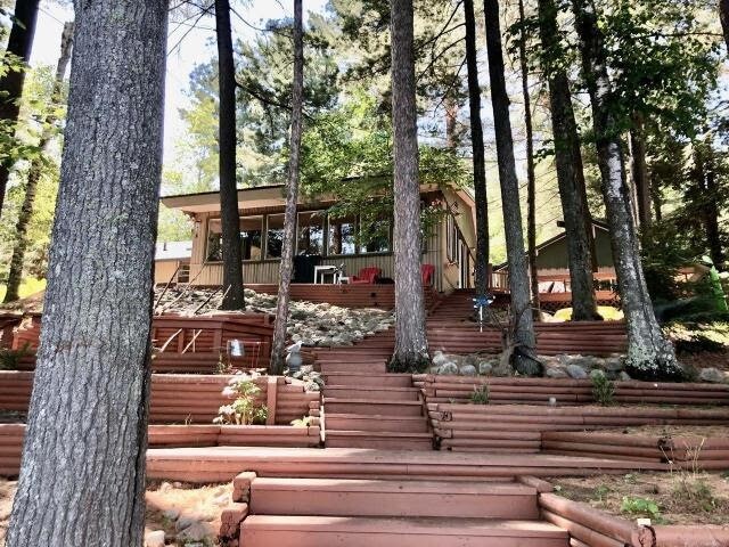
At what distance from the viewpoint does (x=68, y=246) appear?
6.80 ft

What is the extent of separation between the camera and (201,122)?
89.2ft

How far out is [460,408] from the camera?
202 inches

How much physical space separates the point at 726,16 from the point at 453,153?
19.5 ft

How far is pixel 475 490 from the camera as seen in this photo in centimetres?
360

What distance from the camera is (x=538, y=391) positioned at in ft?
19.3

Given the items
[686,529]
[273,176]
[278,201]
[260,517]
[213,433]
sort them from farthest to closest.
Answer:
[273,176]
[278,201]
[213,433]
[260,517]
[686,529]

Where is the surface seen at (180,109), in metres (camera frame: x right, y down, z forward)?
(-10.21, -9.07, 26.89)

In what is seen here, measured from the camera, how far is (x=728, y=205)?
1309 cm

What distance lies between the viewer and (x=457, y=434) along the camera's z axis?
4973 millimetres

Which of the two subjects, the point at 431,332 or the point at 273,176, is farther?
the point at 273,176

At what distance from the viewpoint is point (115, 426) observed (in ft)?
6.45

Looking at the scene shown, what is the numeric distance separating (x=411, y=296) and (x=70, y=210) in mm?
5345

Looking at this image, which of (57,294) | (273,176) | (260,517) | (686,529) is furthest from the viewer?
(273,176)

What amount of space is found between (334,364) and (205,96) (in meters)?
20.1

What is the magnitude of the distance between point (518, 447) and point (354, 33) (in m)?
10.5

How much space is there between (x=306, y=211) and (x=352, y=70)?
4777mm

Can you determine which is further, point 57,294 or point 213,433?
point 213,433

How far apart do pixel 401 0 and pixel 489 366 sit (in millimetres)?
5858

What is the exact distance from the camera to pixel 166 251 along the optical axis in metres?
23.1

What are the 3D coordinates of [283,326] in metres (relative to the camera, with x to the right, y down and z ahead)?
(-1.14, 0.74, 6.76)

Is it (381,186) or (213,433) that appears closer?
(213,433)

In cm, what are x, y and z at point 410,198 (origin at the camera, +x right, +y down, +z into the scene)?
(70, -113, 734)
